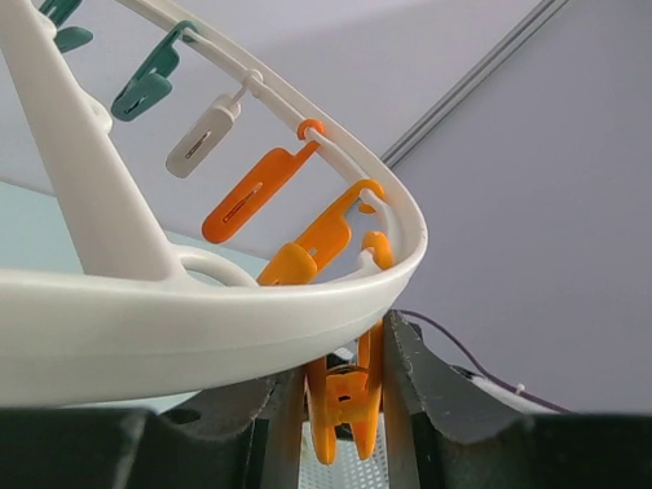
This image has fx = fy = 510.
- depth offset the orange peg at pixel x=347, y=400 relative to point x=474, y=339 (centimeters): -80
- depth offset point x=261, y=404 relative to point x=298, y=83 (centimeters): -78
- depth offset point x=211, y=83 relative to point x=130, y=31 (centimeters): 10
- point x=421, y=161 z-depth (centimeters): 110
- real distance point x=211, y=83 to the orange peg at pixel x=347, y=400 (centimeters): 73
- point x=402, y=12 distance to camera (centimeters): 84
